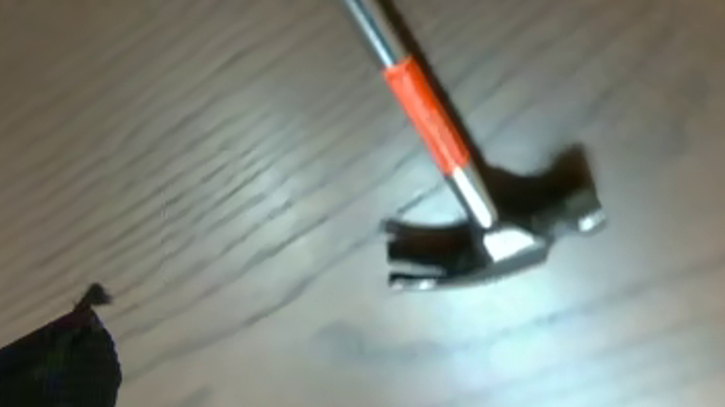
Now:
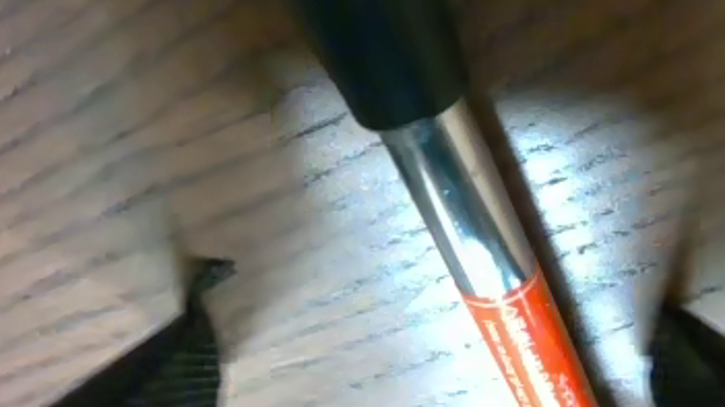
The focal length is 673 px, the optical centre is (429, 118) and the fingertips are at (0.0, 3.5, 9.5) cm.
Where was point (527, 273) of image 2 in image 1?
[403, 55]
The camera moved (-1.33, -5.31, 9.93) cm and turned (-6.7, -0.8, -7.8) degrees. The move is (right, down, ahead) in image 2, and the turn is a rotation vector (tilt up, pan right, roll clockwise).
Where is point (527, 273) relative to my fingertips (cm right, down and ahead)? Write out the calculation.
Same point in image 1: (403, 55)
Lens distortion: small
With the camera's turn undone = (403, 55) rotated by (6.7, 0.8, 7.8) degrees = (426, -28)
Parallax in y = -28 - 273 = -301 px
Pixels from centre = -28 - 118 = -146 px
Depth = (focal length * move down - pixels from centre * move ahead) / parallax = (673 * (-5.31) - (-146) * 9.93) / (-301) = (-3573.63 - (-1449.78)) / (-301) = -2123.85 / (-301) = 7.1 cm
Right of the camera = (x - centre x) * depth / focal length = (527 - 429) * 7.1 / 673 = 1.0 cm
Down from the camera = (y - centre y) * depth / focal length = (273 - 118) * 7.1 / 673 = 1.6 cm
From the fingertips = (right, down, depth) - fingertips = (1.0, 1.6, 7.1) - (0.0, 3.5, 9.5) = (1.0, -1.9, -2.4) cm
Would the fingertips close on that exact spot? no
